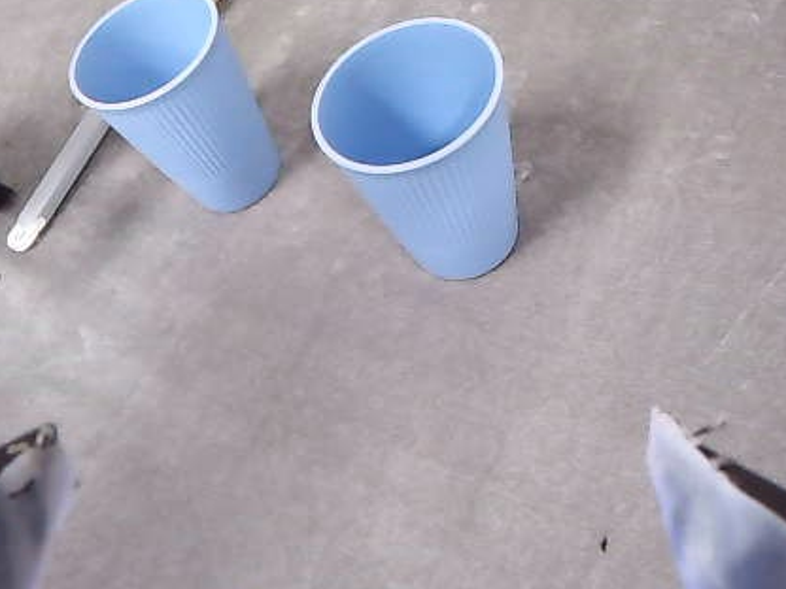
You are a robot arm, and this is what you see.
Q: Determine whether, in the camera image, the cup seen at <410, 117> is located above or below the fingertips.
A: above
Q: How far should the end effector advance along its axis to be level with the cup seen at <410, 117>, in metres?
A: 0.293 metres
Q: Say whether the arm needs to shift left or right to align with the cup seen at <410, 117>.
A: right
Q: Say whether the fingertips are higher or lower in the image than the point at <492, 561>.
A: higher
